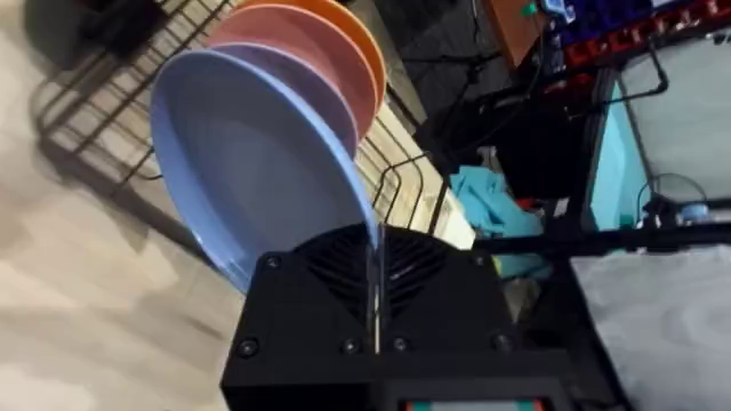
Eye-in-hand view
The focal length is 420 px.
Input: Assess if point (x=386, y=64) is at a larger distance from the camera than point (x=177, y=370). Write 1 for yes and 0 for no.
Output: 1
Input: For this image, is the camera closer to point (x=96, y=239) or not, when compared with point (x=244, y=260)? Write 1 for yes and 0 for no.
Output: 0
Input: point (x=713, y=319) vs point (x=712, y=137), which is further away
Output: Farther: point (x=712, y=137)
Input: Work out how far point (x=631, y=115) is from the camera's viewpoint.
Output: About 2.10 m from the camera.
